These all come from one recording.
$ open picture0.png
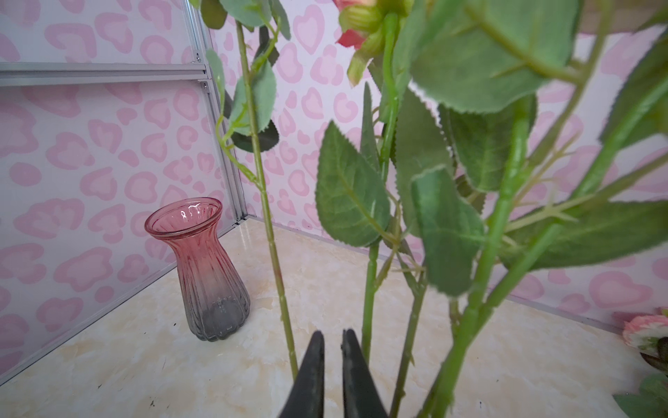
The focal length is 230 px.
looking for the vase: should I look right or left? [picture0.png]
left
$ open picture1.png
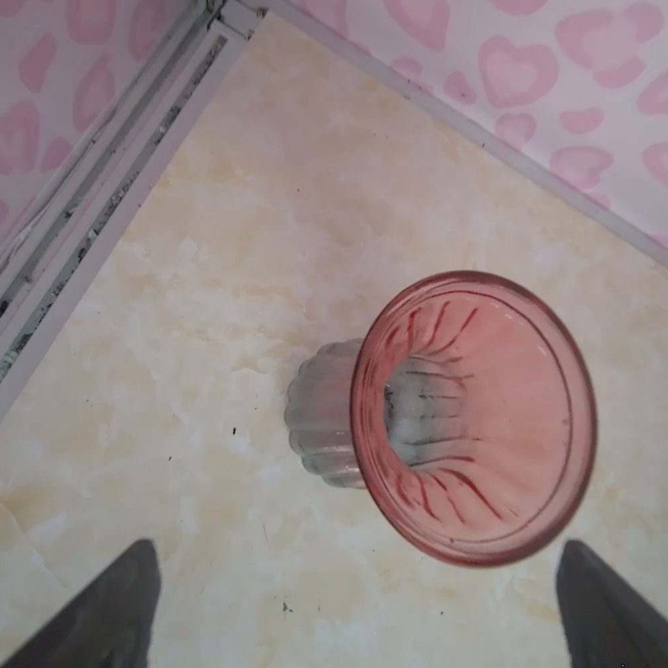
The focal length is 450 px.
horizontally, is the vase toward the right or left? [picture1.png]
right
